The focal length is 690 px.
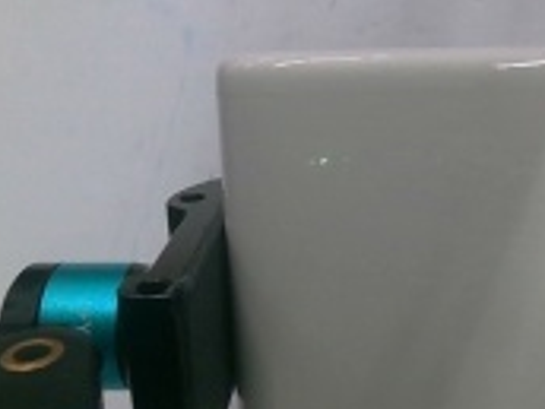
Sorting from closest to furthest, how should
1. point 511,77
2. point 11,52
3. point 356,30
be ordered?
point 511,77
point 356,30
point 11,52

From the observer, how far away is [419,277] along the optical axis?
7.4cm

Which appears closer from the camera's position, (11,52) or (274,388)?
(274,388)

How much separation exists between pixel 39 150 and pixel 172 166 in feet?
0.220

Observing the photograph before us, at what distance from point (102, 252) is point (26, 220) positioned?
1.62 inches

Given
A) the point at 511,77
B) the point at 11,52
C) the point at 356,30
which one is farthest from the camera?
the point at 11,52

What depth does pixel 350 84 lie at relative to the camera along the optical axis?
7.2cm

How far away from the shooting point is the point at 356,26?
324 millimetres

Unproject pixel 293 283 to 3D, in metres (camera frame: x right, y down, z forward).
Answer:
(0.002, 0.009, 0.077)

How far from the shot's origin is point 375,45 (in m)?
0.318

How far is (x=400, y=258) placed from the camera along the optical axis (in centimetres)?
7.3

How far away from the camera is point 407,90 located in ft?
0.233

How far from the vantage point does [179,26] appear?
345 mm

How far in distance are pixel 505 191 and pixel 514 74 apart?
0.040ft

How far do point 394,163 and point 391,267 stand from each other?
11 mm

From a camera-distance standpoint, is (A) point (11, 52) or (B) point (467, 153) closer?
(B) point (467, 153)

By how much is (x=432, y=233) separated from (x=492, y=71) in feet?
0.059

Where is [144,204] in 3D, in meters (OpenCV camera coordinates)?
(-0.056, 0.000, 0.317)

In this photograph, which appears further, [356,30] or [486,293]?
[356,30]

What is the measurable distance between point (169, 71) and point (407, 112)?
27.9 cm

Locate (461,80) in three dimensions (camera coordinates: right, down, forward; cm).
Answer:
(2.0, -1.3, 7.0)

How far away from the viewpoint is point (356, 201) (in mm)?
73

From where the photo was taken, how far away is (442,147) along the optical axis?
0.071 metres
